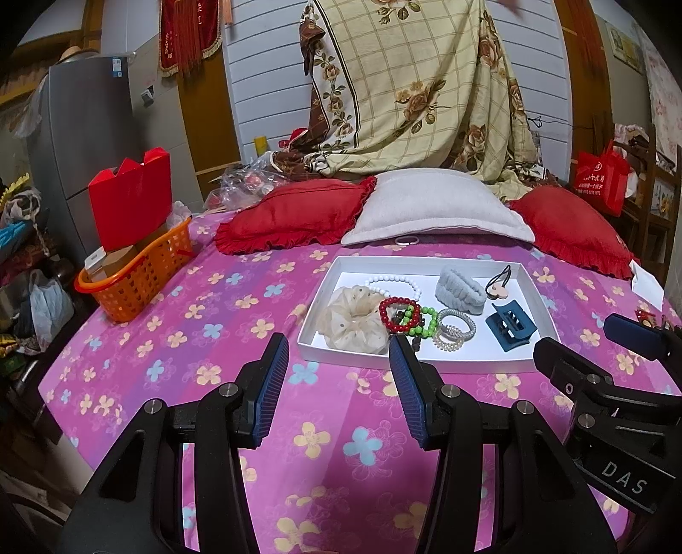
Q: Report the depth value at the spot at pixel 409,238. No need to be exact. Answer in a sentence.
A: The spot at pixel 409,238 sits about 56 cm away.
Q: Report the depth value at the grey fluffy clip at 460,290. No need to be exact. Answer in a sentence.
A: The grey fluffy clip at 460,290 sits about 34 cm away.
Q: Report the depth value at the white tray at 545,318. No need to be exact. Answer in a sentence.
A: The white tray at 545,318 sits about 28 cm away.
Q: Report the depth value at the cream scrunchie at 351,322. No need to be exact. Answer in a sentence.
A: The cream scrunchie at 351,322 sits about 32 cm away.
